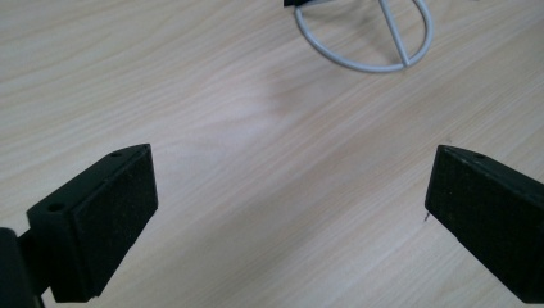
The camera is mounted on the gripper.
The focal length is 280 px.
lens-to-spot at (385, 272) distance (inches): 7.5
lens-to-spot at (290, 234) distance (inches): 7.6
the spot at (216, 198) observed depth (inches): 7.7
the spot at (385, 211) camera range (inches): 8.1
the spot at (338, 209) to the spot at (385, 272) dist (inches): 2.0
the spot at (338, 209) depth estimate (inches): 8.0
